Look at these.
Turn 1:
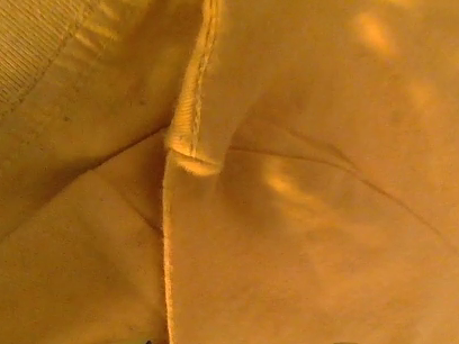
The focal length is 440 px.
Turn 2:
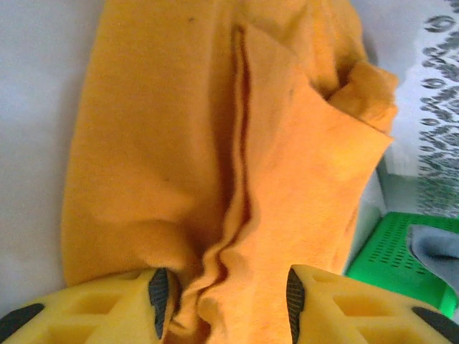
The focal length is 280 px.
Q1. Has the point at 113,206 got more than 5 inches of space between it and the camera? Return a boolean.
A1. False

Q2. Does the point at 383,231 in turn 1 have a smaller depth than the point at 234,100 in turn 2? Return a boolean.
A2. False

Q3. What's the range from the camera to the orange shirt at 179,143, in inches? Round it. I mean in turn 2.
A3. 3

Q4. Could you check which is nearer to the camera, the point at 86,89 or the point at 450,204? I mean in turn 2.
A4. point at 86,89

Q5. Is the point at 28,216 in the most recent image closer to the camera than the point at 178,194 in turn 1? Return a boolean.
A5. True

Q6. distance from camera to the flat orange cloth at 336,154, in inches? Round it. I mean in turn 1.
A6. 5

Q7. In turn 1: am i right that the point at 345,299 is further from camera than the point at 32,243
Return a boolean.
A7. True

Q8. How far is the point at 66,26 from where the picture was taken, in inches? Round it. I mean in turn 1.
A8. 4

